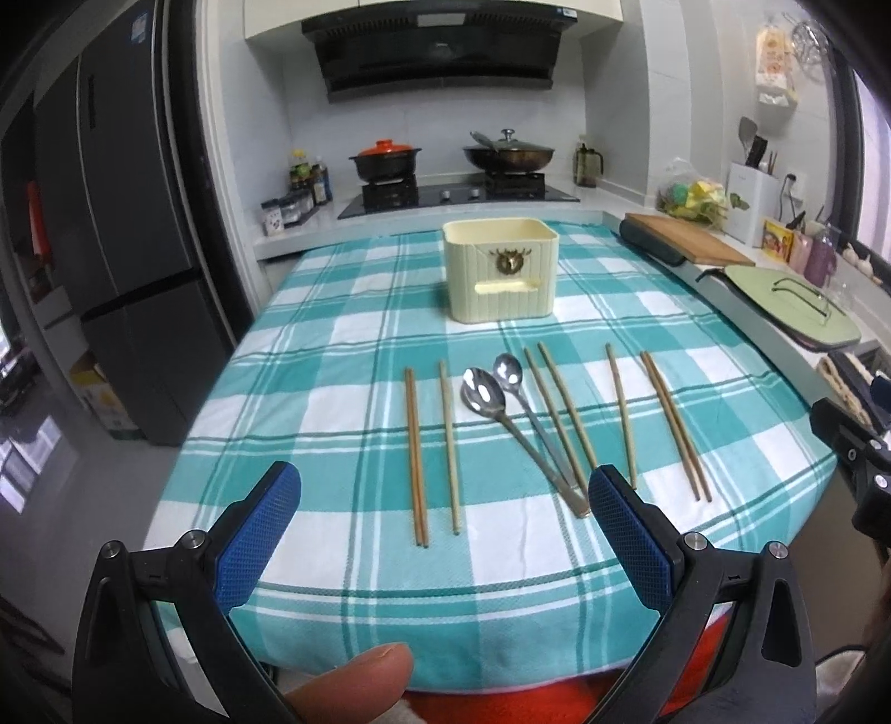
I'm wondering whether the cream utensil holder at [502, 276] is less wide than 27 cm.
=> yes
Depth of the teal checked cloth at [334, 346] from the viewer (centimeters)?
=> roughly 49.2 cm
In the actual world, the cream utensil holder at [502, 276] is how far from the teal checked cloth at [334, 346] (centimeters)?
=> roughly 26.1 cm
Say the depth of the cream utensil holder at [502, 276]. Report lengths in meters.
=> roughly 0.463 m
